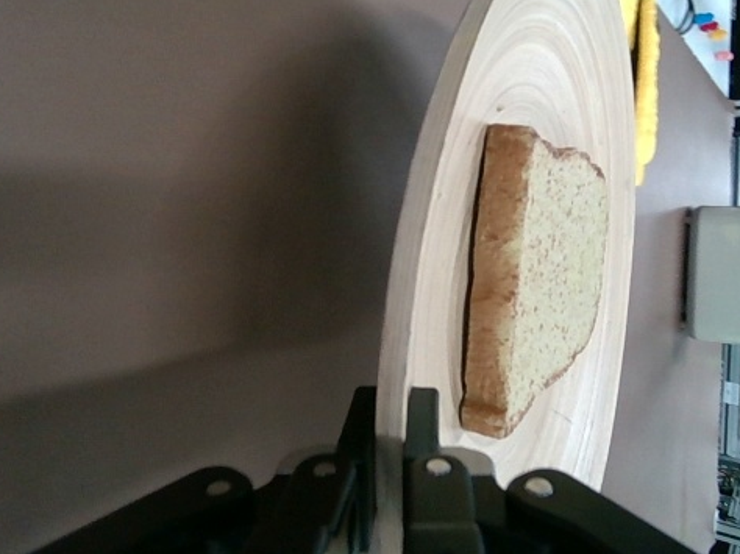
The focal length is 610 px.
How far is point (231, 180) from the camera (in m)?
0.235
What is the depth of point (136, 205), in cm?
20.2
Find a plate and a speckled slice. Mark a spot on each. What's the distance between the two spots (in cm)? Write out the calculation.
Plate: pixel (536, 39), depth ≈ 24.2 cm
Speckled slice: pixel (536, 273), depth ≈ 24.0 cm
Gap in the image plane ≈ 9.4 cm
Depth gap = 24.2 − 24.0 = 0.2 cm
Straight-line distance = √(gap in the image plane² + depth gap²) = √(9.4² + 0.2²) = 9.4 cm
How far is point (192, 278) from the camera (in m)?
0.221
